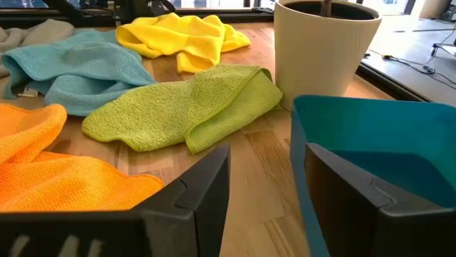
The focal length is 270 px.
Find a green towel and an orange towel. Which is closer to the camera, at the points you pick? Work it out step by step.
Green towel: pixel (166, 113), depth ≈ 33.5 cm
Orange towel: pixel (31, 179), depth ≈ 23.4 cm
Depths: 23.4 < 33.5
Closer: orange towel
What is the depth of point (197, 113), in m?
0.313
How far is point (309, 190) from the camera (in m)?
0.100
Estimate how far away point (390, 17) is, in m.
4.786
